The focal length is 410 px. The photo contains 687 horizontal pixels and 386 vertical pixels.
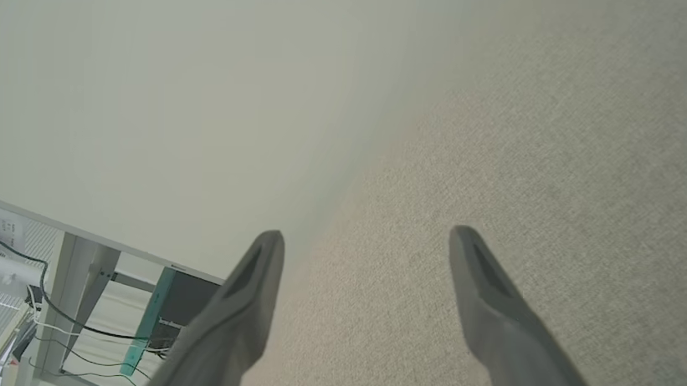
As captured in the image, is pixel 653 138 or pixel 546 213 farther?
pixel 546 213

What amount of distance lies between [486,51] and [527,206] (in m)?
0.164

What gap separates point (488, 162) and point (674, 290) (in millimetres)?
130

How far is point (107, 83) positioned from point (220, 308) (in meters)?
0.765

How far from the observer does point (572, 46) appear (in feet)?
0.739

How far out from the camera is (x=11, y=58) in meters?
0.690

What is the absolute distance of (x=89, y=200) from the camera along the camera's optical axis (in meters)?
0.859

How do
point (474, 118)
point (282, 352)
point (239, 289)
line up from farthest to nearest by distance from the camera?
point (282, 352) → point (474, 118) → point (239, 289)

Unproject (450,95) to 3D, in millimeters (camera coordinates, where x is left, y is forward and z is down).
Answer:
(-88, 339, -80)

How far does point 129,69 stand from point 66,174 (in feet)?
0.907

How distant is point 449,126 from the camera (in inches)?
12.37

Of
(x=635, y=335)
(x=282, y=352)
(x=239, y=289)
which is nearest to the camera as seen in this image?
(x=239, y=289)

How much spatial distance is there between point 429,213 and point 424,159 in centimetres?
6.1

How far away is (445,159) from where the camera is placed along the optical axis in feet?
0.968

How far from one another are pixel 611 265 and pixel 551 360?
0.354 ft

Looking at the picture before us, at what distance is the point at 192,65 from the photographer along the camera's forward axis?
697 millimetres

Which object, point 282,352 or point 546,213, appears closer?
point 546,213

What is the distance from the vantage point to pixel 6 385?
1360 millimetres

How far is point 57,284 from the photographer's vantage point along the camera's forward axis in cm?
101.1

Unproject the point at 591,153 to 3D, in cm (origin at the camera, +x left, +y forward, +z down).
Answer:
(-11.1, 18.0, -1.8)

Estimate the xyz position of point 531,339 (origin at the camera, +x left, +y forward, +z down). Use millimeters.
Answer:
(-33, 71, 26)

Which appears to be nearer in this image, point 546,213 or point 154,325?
point 546,213

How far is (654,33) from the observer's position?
17.8 cm
